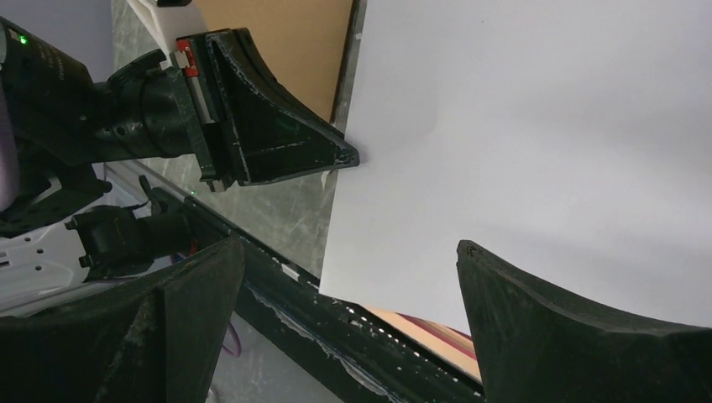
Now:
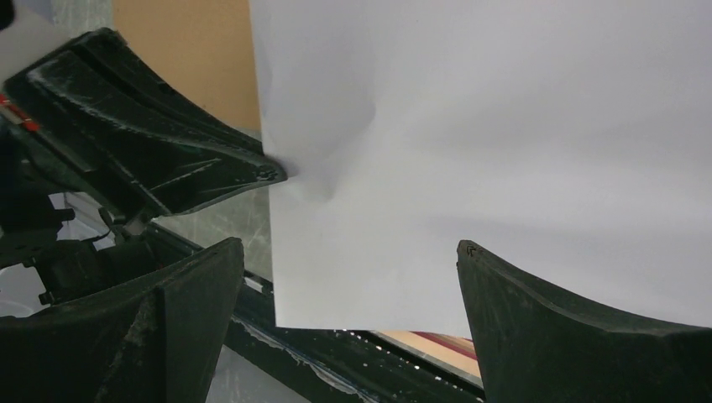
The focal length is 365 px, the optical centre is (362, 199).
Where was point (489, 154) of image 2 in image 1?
[571, 174]
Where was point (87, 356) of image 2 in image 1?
on the gripper
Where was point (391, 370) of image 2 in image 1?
[427, 378]
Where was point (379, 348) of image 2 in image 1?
[416, 354]
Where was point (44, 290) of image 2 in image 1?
[84, 253]
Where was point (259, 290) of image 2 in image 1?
[295, 278]
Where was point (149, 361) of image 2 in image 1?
on the gripper
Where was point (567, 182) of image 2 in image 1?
[658, 216]
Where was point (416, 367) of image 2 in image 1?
[455, 379]
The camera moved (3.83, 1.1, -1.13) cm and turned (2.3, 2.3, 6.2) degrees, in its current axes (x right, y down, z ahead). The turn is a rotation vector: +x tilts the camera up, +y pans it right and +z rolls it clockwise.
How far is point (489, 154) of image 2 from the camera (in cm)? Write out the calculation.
Same point in image 1: (571, 174)
Lens distortion: small
Corrected for the turn = (571, 174) rotated by (-2.3, -2.3, -6.2) degrees = (548, 168)
Disparity in x = 548 − 489 = 59 px
Pixels from centre = 548 − 362 = 186 px
Depth = (focal length × move right − pixels from centre × move ahead) ÷ disparity = (365 × 3.83 − 186 × (-1.13)) ÷ 59 = (1397.95 − (-210.18)) ÷ 59 = 1608.13 ÷ 59 = 27.3 cm
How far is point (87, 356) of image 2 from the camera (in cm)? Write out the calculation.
Same point in image 1: it moves with the camera, so can't triangulate
Depth by eye ≈ 6.5 cm
